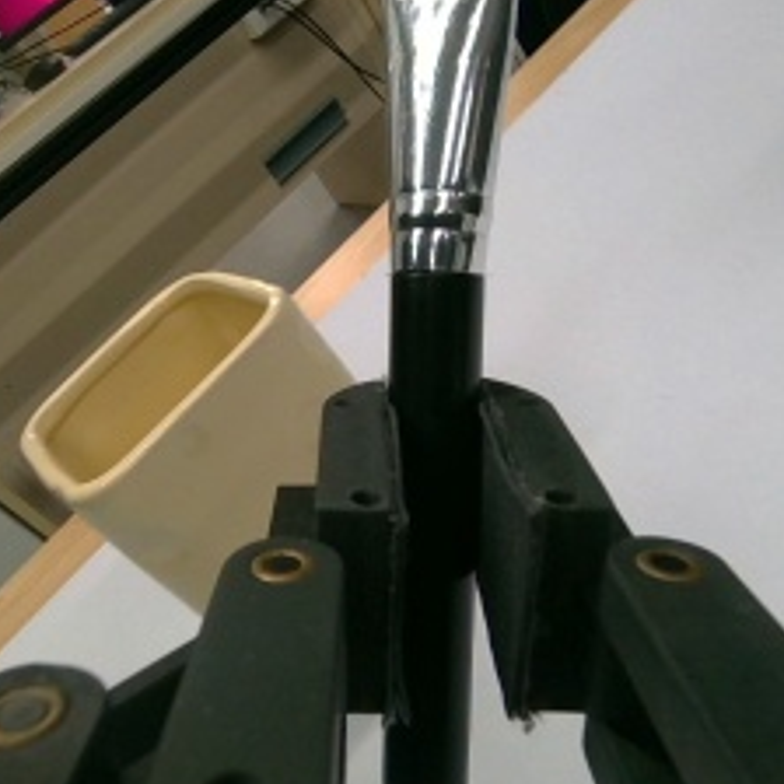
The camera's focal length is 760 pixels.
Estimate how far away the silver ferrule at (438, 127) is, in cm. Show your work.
Actual span ≈ 1.1 cm
Endpoints: (393, 127), (498, 127)
Span in pixels = 498 - 393 = 105 px
Depth = focal length · actual span / span in pixels = 760 · 1.1 / 105 = 8.0 cm
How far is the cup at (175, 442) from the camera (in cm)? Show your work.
Actual span ≈ 7.8 cm
Endpoints: (101, 531), (294, 304)
Span in pixels = √((294 - 101)² + (531 - 304)²) = 298 px
Depth = focal length · actual span / span in pixels = 760 · 7.8 / 298 = 19.9 cm
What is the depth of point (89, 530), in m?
0.442
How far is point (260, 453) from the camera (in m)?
0.206
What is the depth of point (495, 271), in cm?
37.1
